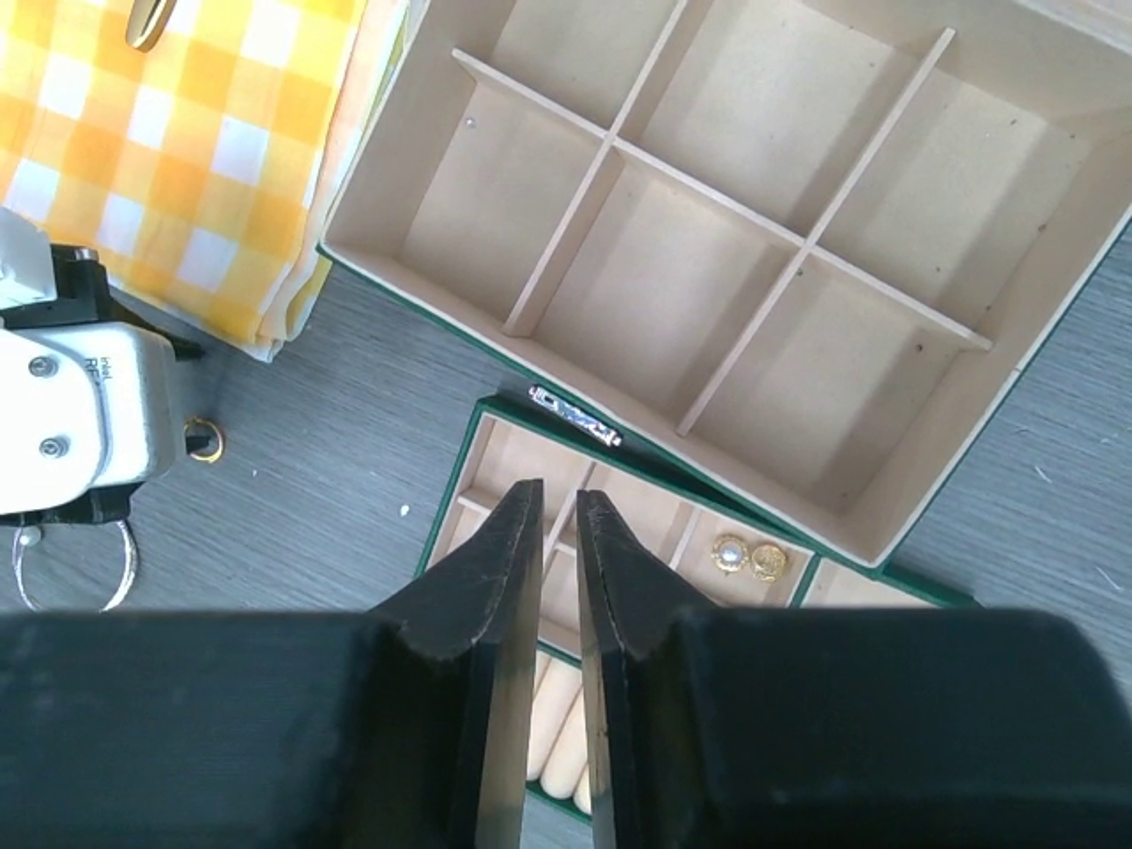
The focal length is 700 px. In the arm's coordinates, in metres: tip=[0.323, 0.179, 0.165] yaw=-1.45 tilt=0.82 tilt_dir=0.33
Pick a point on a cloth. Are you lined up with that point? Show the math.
Cloth: pixel (190, 158)
Going straight down, the gripper lands at: (638, 440)
Offset right in the picture ≈ -0.207 m
Offset up in the picture ≈ 0.125 m
Picture right, in the arm's axes = (cos(yaw), sin(yaw)) = (cos(-1.45), sin(-1.45)) = (0.121, -0.993)
Picture up, in the arm's axes = (-sin(yaw), cos(yaw)) = (0.993, 0.121)
Move = offset right * picture right + offset up * picture up = -0.207 * (0.121, -0.993) + 0.125 * (0.993, 0.121) = (0.099, 0.221) m
Target = tip + move = (0.323, 0.179) + (0.099, 0.221) = (0.422, 0.400) m
Distance to move = sqrt(0.099^2 + 0.221^2) = 0.242 m
Lined up (within 0.02 m)? 0.242 >= 0.02, so no
